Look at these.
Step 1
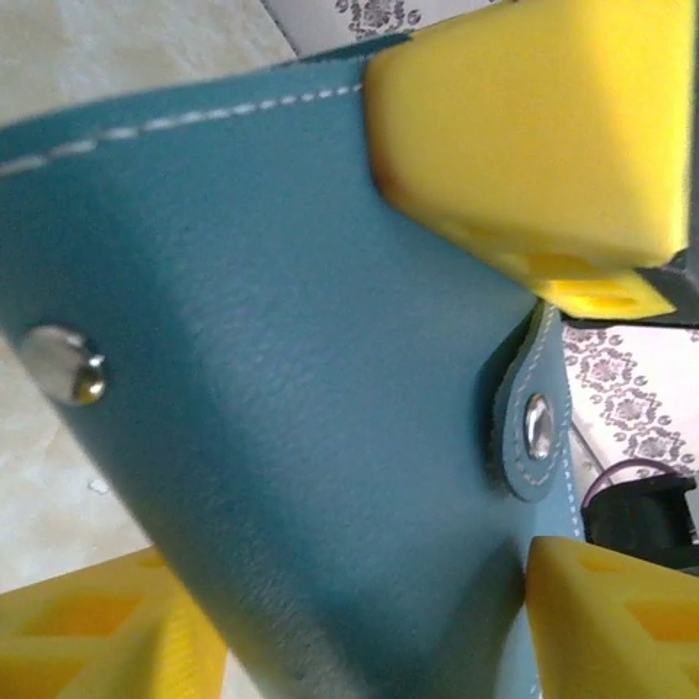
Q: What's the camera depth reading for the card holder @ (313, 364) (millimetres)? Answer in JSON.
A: {"value_mm": 55}
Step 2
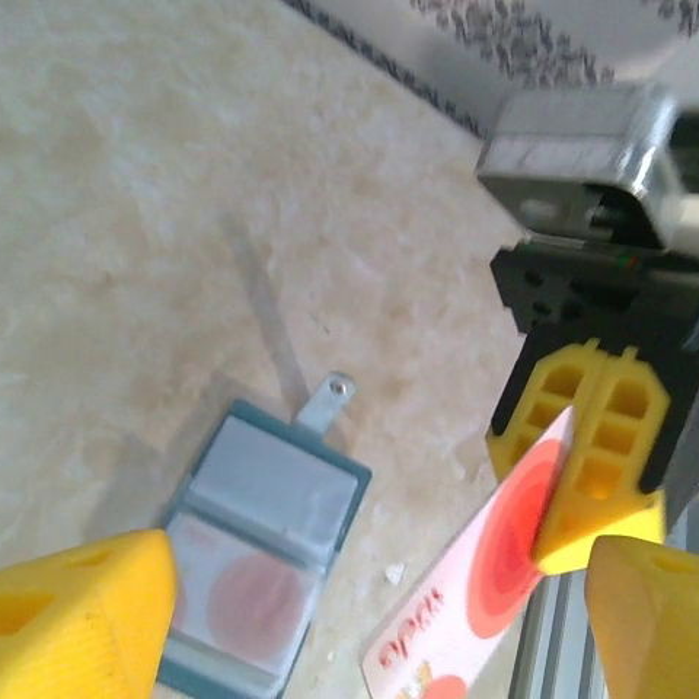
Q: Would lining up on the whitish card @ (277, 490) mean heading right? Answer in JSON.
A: {"value": false}
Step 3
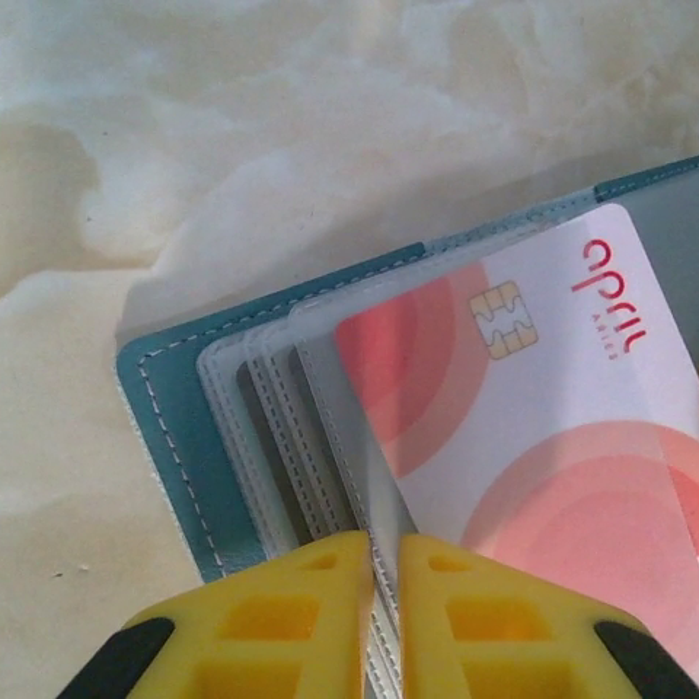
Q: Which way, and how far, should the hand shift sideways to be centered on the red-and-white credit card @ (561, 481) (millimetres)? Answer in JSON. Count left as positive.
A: {"left_mm": -29}
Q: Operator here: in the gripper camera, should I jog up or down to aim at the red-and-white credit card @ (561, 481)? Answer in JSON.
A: {"value": "up"}
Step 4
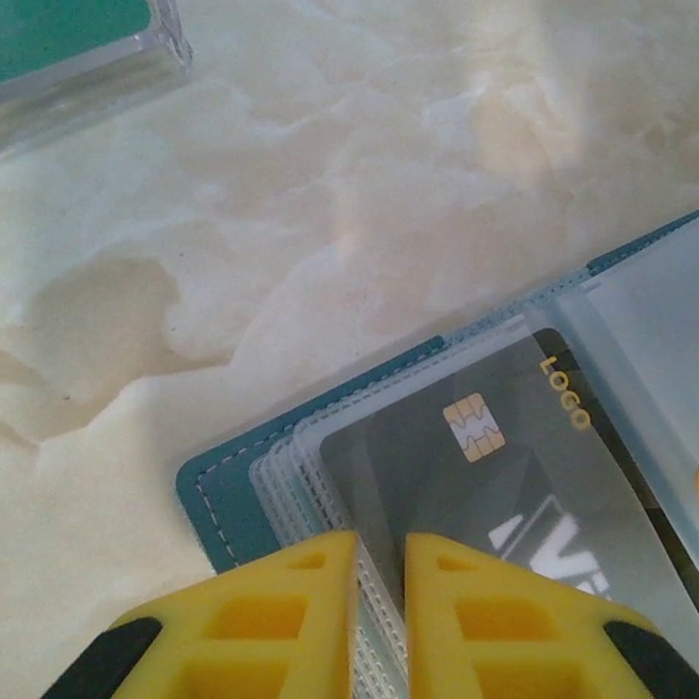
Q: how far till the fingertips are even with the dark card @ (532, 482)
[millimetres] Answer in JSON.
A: {"value_mm": 15}
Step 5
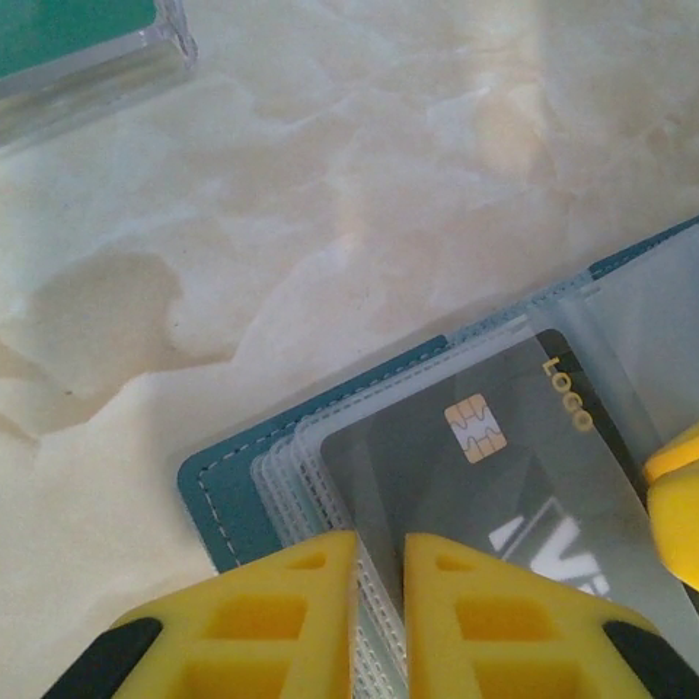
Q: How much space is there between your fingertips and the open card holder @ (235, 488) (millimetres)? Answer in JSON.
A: {"value_mm": 28}
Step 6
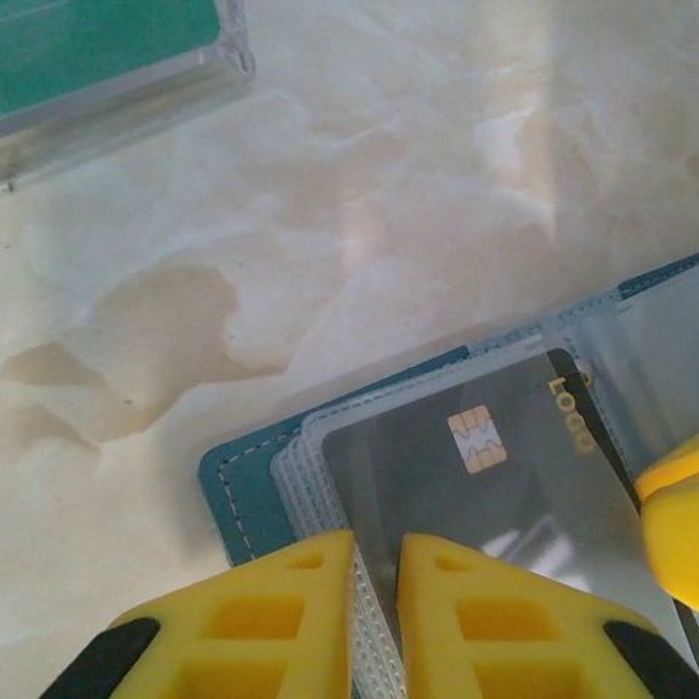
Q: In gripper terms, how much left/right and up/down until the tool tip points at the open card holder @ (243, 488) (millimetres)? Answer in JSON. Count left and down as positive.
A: {"left_mm": 24, "down_mm": -8}
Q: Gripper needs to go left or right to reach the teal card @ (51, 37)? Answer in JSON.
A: {"value": "left"}
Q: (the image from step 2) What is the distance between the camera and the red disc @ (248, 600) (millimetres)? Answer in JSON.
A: {"value_mm": 314}
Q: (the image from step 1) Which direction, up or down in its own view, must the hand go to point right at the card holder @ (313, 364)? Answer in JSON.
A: {"value": "up"}
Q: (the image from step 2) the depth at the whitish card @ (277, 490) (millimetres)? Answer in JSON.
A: {"value_mm": 354}
